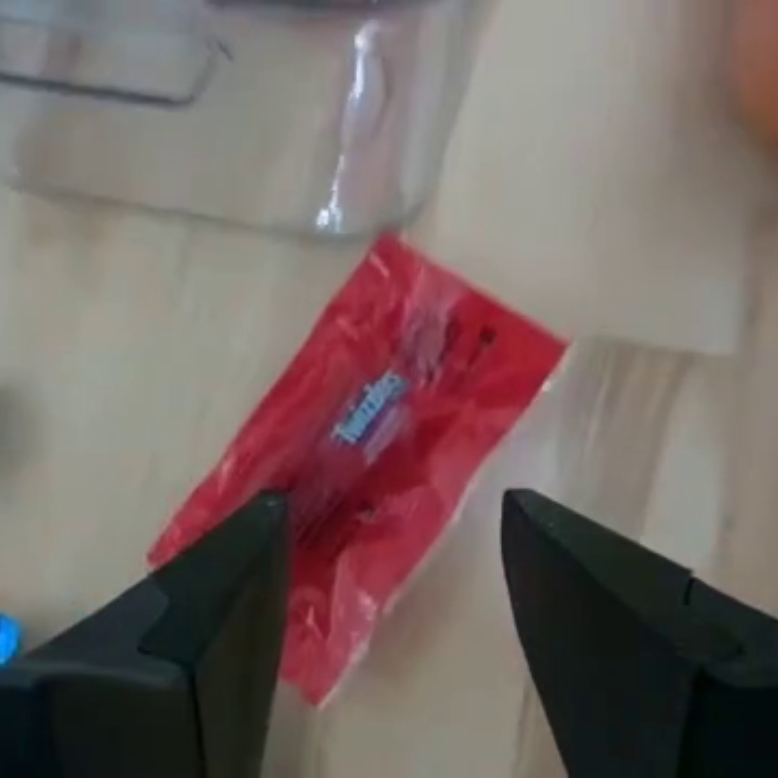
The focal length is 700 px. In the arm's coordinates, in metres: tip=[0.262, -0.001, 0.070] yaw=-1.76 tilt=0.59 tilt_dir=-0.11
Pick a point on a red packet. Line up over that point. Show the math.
Red packet: at (361, 459)
Spot straight below the gripper: (389, 537)
Error right in the picture ≈ -0.007 m
Error up in the picture ≈ 0.020 m
Picture right, in the arm's axes = (cos(yaw), sin(yaw)) = (cos(-1.76), sin(-1.76)) = (-0.188, -0.982)
Picture up, in the arm's axes = (-sin(yaw), cos(yaw)) = (0.982, -0.188)
Move = error right · picture right + error up · picture up = -0.007 · (-0.188, -0.982) + 0.020 · (0.982, -0.188) = (0.021, 0.003) m
New position = tip + move = (0.262, -0.001) + (0.021, 0.003) = (0.283, 0.002) m
Distance to move = √(0.021² + 0.003²) = 0.021 m
Lined up before moving (within 0.02 m)? 0.021 ≥ 0.02, so no
